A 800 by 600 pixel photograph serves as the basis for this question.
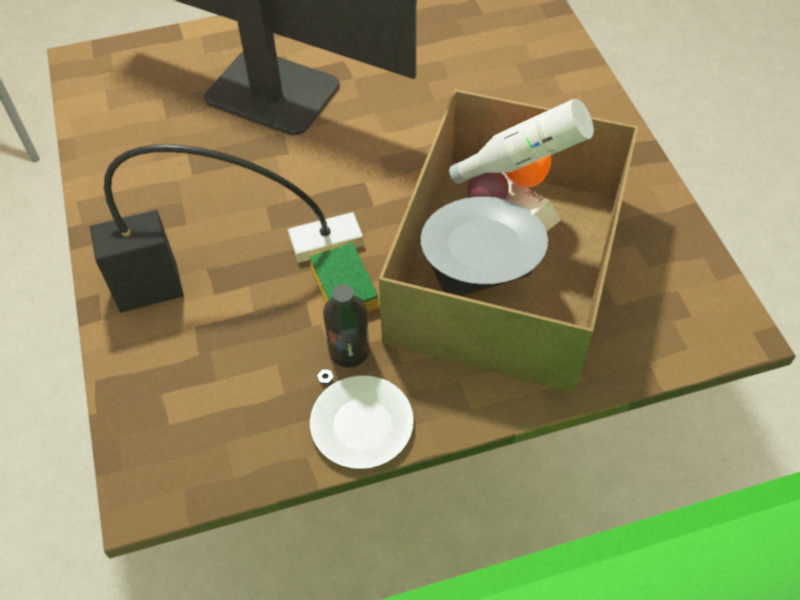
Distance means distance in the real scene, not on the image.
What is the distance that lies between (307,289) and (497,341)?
0.340 m

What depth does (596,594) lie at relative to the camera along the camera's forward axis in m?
0.733

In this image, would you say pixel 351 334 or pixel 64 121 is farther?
pixel 64 121

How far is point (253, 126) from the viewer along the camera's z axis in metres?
1.655

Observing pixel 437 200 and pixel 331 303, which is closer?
pixel 331 303

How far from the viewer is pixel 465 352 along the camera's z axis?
52.39 inches

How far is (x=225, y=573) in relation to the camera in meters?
2.007

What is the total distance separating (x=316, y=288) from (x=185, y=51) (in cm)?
64.8

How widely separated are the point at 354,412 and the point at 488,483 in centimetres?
89.9

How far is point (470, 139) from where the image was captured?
153.5 cm

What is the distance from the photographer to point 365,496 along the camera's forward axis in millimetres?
2108

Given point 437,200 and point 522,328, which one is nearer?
point 522,328

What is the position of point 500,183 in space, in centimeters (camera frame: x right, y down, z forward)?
(15.7, -18.2, 139.7)

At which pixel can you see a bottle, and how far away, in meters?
(529,141), 1.300 meters

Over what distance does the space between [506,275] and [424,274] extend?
0.211 meters

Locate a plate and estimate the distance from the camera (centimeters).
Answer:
(484,240), 133.9 centimeters

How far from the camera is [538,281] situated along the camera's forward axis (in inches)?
56.86

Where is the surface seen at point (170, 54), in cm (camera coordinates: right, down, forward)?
(-45.5, -48.6, 177.1)

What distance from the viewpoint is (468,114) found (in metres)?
1.490
